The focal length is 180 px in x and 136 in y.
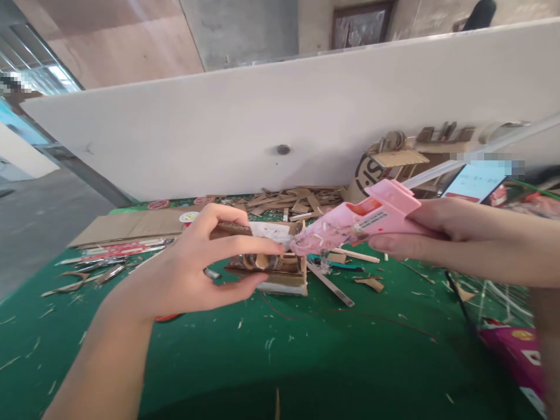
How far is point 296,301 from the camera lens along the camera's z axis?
320mm

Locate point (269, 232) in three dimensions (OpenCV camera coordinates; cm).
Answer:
(-1.2, 3.3, 20.1)

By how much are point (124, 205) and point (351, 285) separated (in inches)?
31.56

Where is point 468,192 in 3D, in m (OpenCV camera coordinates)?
(0.444, -0.055, 0.448)

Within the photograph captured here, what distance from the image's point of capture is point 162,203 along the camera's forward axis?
25.26 inches

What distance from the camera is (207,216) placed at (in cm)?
14.6

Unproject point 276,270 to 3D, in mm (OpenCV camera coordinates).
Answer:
(-4, 74, 169)

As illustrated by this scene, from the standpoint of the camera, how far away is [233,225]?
153 millimetres

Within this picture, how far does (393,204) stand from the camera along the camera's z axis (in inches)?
4.53

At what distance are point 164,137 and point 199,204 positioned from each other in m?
0.269

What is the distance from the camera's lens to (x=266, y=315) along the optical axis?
0.303 m

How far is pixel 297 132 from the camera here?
0.437 m

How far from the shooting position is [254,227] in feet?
0.682

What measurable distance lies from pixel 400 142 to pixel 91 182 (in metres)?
0.833

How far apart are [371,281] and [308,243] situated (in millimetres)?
269

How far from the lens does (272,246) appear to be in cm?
14.1
